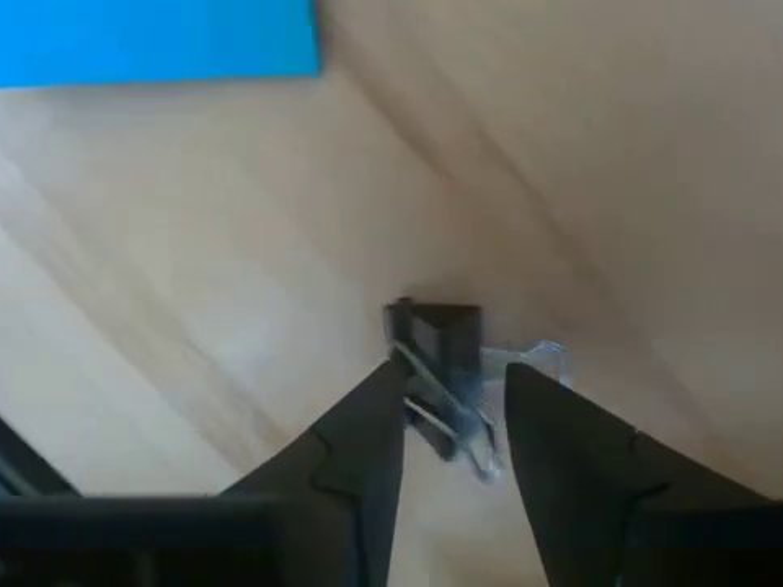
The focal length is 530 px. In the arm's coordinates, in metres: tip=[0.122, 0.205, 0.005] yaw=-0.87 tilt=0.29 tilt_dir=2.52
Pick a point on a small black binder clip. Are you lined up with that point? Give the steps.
Small black binder clip: at (437, 353)
Going straight down, the gripper lands at: (472, 367)
Offset right in the image: about -0.007 m
Offset up in the image: about 0.004 m
Image right, in the arm's axes = (cos(yaw), sin(yaw)) = (cos(-0.87), sin(-0.87)) = (0.645, -0.764)
Image up, in the arm's axes = (-sin(yaw), cos(yaw)) = (0.764, 0.645)
Move = offset right * image right + offset up * image up = -0.007 * (0.645, -0.764) + 0.004 * (0.764, 0.645) = (-0.001, 0.008) m
Goal = tip + move = (0.122, 0.205) + (-0.001, 0.008) = (0.121, 0.213) m
Distance to move = sqrt((-0.001)^2 + 0.008^2) = 0.008 m
Lined up (within 0.02 m)? 0.008 < 0.02, so yes
